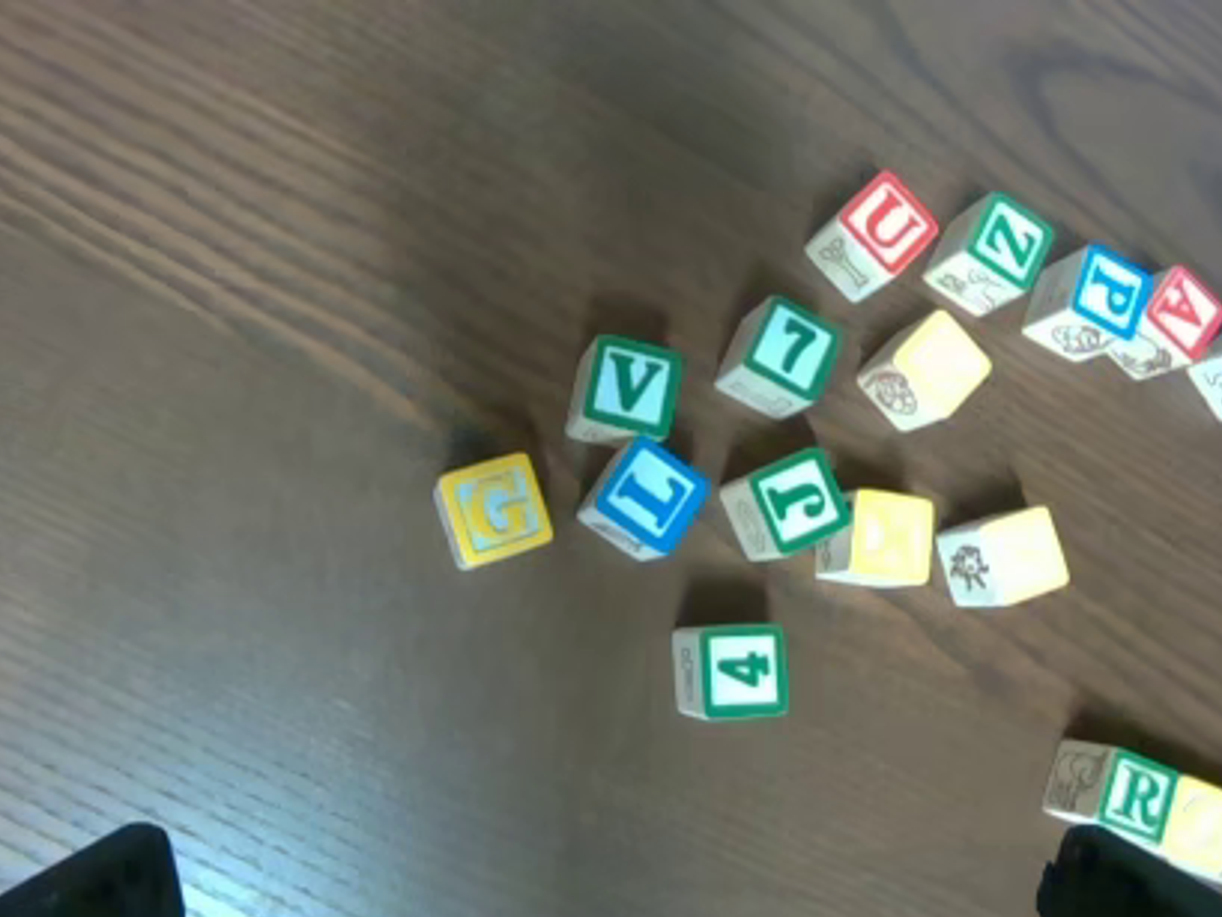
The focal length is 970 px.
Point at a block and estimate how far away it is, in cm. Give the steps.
Pixel: (927, 371)
Edge pixels: (883, 414), (966, 332)
Span in pixels = √((966 − 883)² + (414 − 332)²) = 117 px
True span ≈ 4.1 cm
Distance = focal length × true span ÷ span in pixels = 970 × 4.1 ÷ 117 = 34.0 cm
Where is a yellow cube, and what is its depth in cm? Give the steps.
Pixel: (873, 554)
Edge pixels: (837, 534), (932, 545)
Span in pixels = √((932 − 837)² + (545 − 534)²) = 96 px
True span ≈ 3.5 cm
Distance = focal length × true span ÷ span in pixels = 970 × 3.5 ÷ 96 = 35.4 cm
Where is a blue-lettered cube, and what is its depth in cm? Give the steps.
Pixel: (640, 509)
Edge pixels: (615, 546), (675, 456)
Span in pixels = √((675 − 615)² + (546 − 456)²) = 108 px
True span ≈ 3.6 cm
Distance = focal length × true span ÷ span in pixels = 970 × 3.6 ÷ 108 = 32.3 cm
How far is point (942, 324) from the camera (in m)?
0.35
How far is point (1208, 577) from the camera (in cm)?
40.5
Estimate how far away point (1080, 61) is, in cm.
41.4
